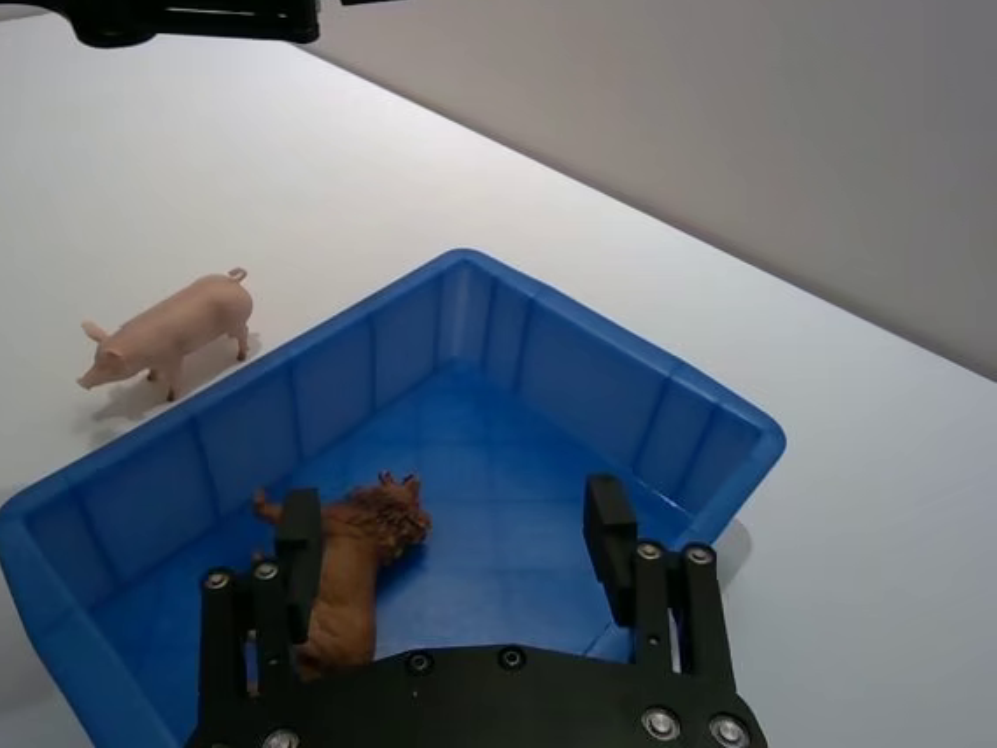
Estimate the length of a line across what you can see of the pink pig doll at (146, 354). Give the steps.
Physical size ≈ 8.9 cm
Edge pixels: (78, 381), (251, 314)
Apparent size = √((251 − 78)² + (381 − 314)²) = 186 px
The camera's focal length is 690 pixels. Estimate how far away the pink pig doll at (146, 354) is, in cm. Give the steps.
Depth = focal length × physical size ÷ apparent size = 690 × 8.9 ÷ 186 = 33.0 cm
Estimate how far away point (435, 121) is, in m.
0.623
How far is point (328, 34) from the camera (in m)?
0.715
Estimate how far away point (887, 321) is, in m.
0.442
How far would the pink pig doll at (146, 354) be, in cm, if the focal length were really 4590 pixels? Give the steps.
Depth = focal length × physical size ÷ apparent size = 4590 × 8.9 ÷ 186 = 219.6 cm
